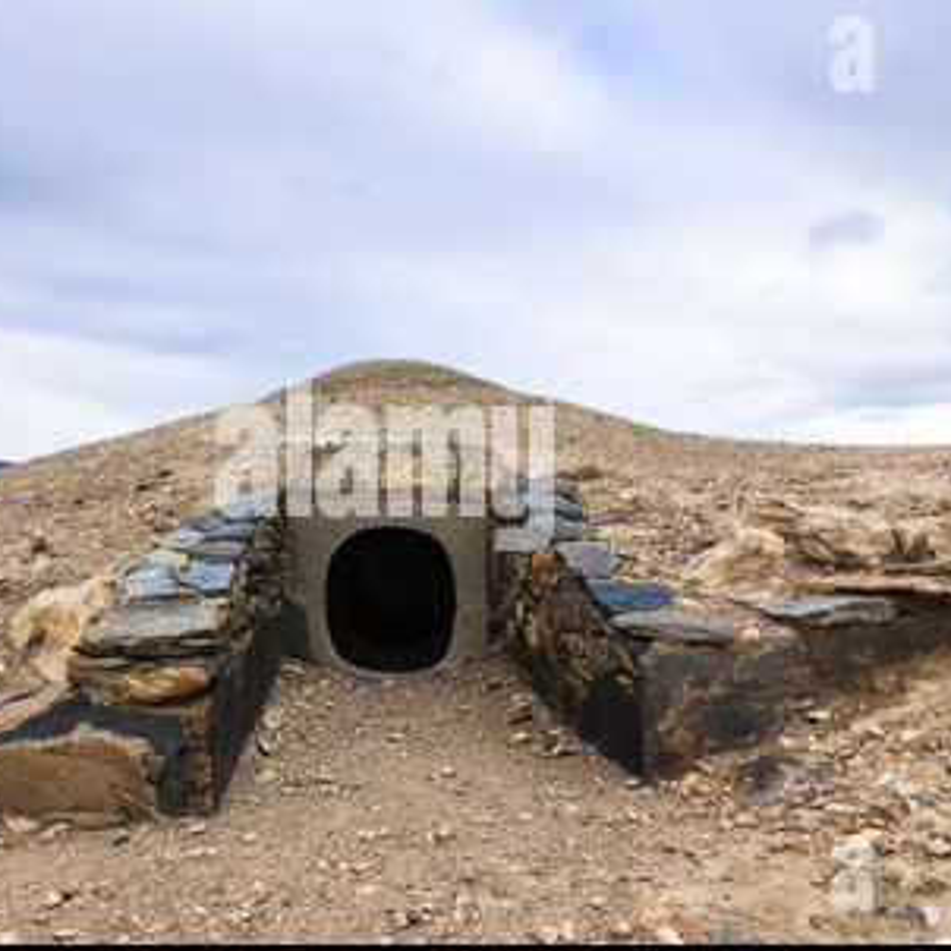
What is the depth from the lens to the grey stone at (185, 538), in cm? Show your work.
Opposite edges: (163, 539), (203, 539)
True span across the line of sight ≈ 30.6 cm
Span in pixels = 203 − 163 = 40 px
Focal length ≈ 770 px
Depth = focal length × true span ÷ span in pixels = 770 × 30.6 ÷ 40 = 589.0 cm
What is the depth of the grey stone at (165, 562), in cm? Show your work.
Opposite edges: (143, 557), (189, 563)
True span across the line of sight ≈ 32.4 cm
Span in pixels = √((189 − 143)² + (563 − 557)²) = 46 px
Depth = focal length × true span ÷ span in pixels = 770 × 32.4 ÷ 46 = 542.3 cm
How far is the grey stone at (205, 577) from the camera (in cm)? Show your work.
Opposite edges: (179, 577), (234, 579)
True span across the line of sight ≈ 35.9 cm
Span in pixels = √((234 − 179)² + (579 − 577)²) = 55 px
Depth = focal length × true span ÷ span in pixels = 770 × 35.9 ÷ 55 = 502.6 cm
